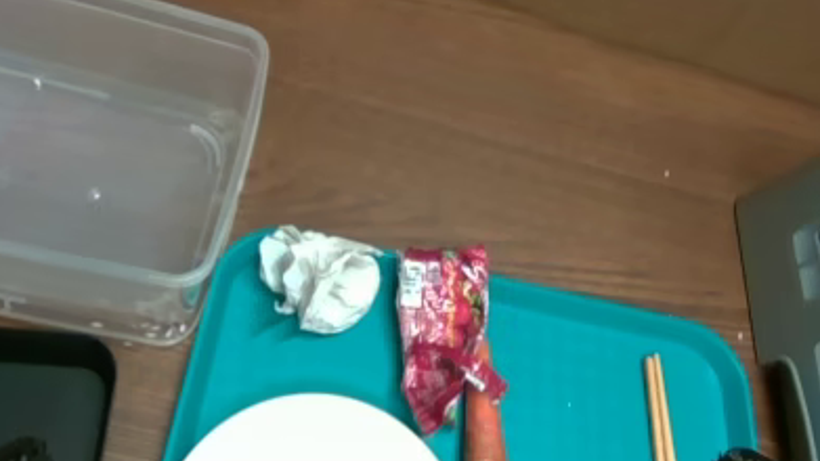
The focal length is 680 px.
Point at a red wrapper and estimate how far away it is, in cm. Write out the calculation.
Position in the image: (441, 275)
Edges: (434, 250), (457, 401)
Size in the image = √((457 - 434)² + (401 - 250)²) = 153 px
Actual size ≈ 10.5 cm
Depth = focal length · actual size / size in the image = 680 · 10.5 / 153 = 46.7 cm
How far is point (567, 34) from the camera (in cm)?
67.3
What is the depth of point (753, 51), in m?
0.670
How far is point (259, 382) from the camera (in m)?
0.442
